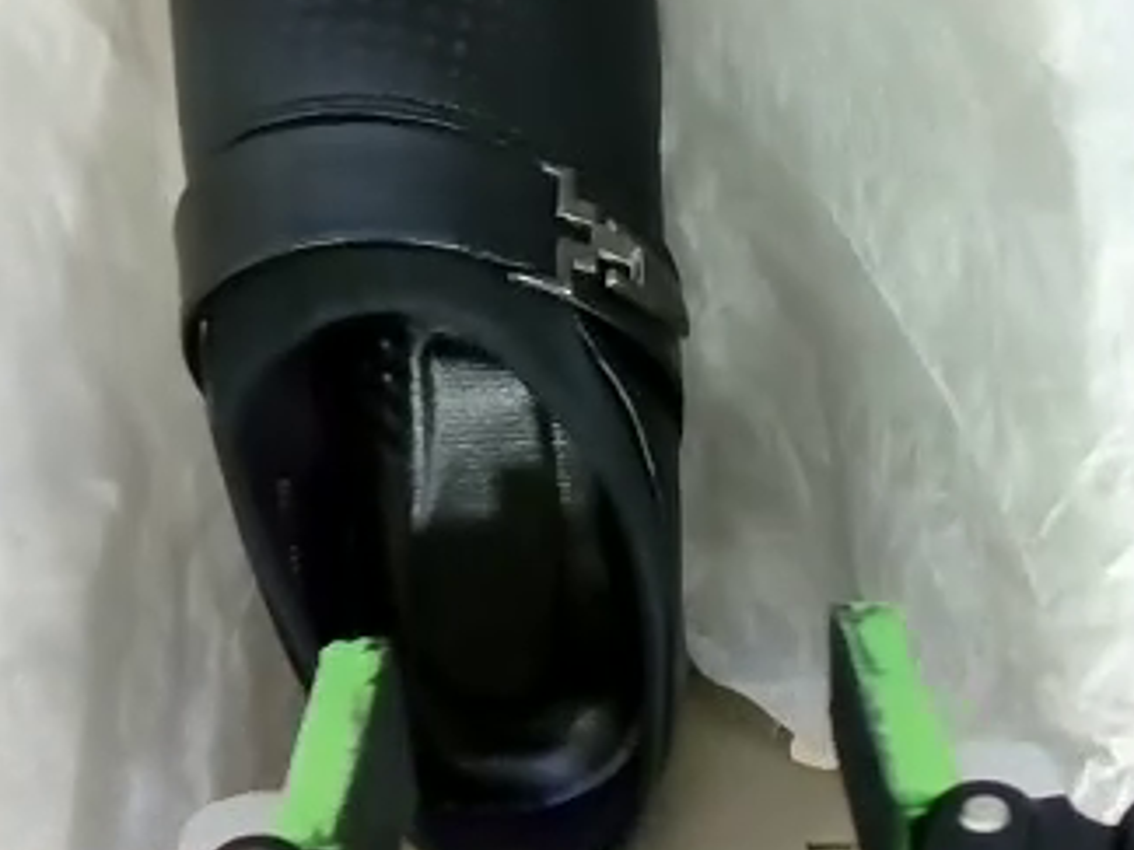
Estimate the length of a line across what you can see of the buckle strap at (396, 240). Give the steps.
True span ≈ 7.3 cm
Edges: (176, 247), (635, 233)
Span in pixels = sqrt((635 - 176)^2 + (247 - 233)^2) = 459 px
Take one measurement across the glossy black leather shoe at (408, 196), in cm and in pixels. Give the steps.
True span ≈ 8.1 cm
Edges: (180, 216), (657, 176)
Span in pixels = sqrt((657 - 180)^2 + (216 - 176)^2) = 479 px
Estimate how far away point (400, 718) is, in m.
0.128
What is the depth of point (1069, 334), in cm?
16.6
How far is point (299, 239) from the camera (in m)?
0.180
